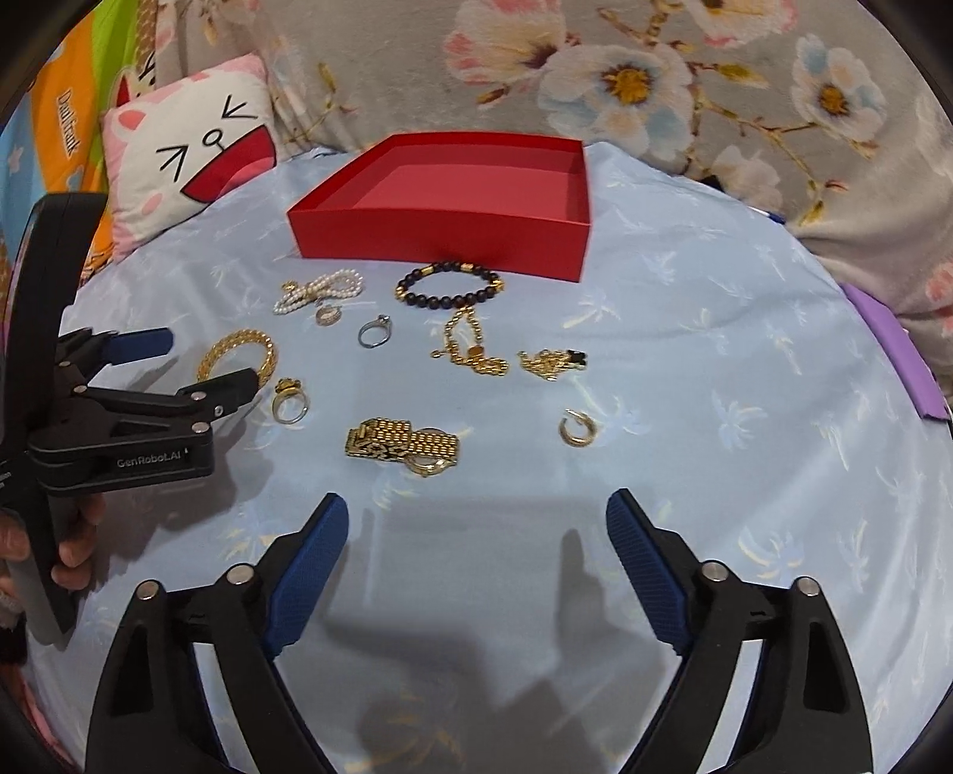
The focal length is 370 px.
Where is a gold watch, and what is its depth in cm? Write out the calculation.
Pixel: (404, 447)
Endpoints: (398, 462), (410, 421)
Apparent size = √((410 − 398)² + (462 − 421)²) = 43 px
Actual size ≈ 1.9 cm
Depth = focal length × actual size ÷ apparent size = 370 × 1.9 ÷ 43 = 16.3 cm
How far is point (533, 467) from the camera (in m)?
0.161
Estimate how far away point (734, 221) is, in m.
0.321
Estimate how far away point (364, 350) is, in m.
0.208
